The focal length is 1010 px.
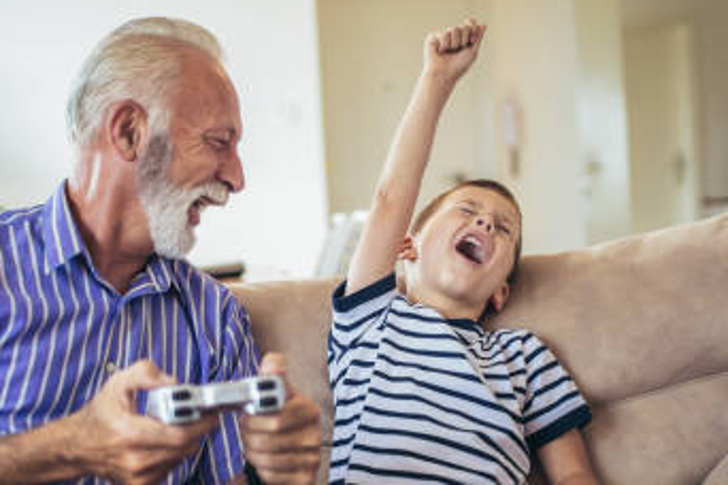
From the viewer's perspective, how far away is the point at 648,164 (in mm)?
5385

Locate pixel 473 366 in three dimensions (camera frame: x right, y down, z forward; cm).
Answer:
(16, 18, 145)

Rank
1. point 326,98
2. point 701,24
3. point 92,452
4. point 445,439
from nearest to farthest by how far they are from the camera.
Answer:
1. point 92,452
2. point 445,439
3. point 701,24
4. point 326,98

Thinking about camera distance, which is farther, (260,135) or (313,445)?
(260,135)

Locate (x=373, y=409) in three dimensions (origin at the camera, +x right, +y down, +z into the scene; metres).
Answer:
(0.01, 0.23, 1.40)

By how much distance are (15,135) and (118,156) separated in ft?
13.3

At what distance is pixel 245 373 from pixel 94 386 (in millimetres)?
228

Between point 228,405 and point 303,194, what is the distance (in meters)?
4.30

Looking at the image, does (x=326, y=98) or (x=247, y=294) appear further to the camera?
(x=326, y=98)

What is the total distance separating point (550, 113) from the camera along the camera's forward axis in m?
6.20

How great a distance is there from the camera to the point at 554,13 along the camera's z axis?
20.3 ft

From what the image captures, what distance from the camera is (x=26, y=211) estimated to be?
133 centimetres

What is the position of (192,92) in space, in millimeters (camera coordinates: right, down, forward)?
(-233, -203, 1369)

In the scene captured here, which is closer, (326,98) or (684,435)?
(684,435)

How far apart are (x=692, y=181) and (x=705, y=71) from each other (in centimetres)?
54

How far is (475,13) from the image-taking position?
6.23 meters

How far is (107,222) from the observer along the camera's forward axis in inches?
52.8

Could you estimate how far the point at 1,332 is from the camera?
3.94 feet

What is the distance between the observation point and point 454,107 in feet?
20.3

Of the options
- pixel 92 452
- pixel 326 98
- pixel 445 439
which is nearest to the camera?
pixel 92 452

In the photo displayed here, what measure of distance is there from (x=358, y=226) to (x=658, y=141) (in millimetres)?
2670

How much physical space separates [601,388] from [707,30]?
3.87 metres

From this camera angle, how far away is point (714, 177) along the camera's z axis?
16.6 feet
